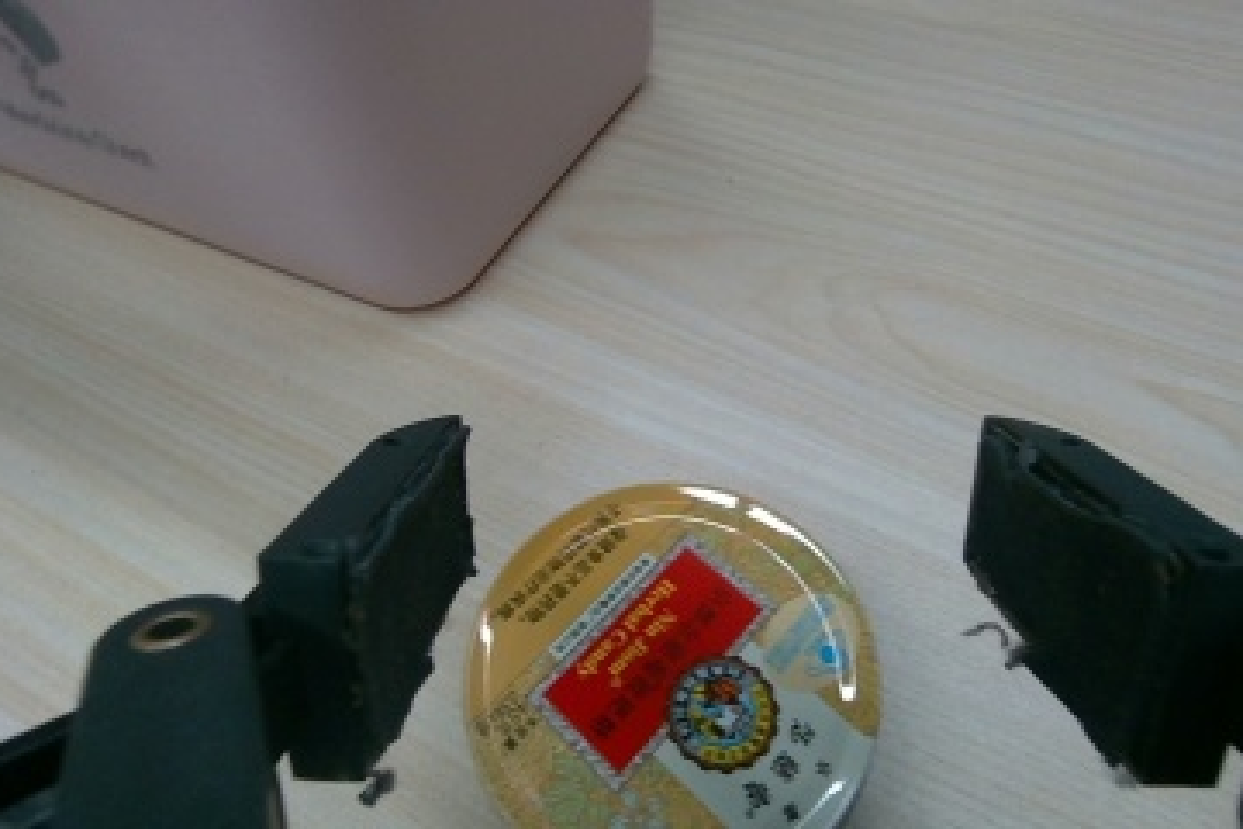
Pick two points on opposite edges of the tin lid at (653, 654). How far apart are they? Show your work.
Real size ≈ 6.8 cm
Edge pixels: (471, 654), (875, 654)
Size in pixels = 875 - 471 = 404 px
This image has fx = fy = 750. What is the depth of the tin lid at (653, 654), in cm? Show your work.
Depth = focal length · real size / size in pixels = 750 · 6.8 / 404 = 12.6 cm
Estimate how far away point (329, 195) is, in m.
0.17
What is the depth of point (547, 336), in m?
0.20
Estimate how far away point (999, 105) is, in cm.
25.8
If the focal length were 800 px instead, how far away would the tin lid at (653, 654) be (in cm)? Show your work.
Depth = focal length · real size / size in pixels = 800 · 6.8 / 404 = 13.5 cm
